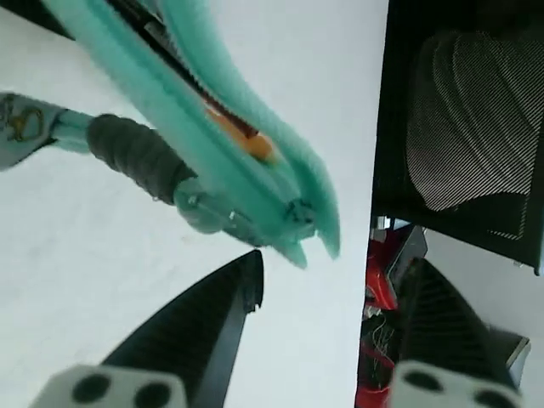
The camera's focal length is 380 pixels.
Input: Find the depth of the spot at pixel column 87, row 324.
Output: 27.5 centimeters
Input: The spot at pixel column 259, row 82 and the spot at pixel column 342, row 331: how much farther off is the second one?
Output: 21.2 centimeters
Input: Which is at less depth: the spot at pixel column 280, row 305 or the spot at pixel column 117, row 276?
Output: the spot at pixel column 117, row 276
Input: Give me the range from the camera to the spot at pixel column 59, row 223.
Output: 24.8 centimeters
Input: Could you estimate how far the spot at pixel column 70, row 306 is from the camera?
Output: 26.4 centimeters
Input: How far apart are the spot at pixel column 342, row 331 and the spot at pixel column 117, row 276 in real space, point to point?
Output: 36.2 centimeters
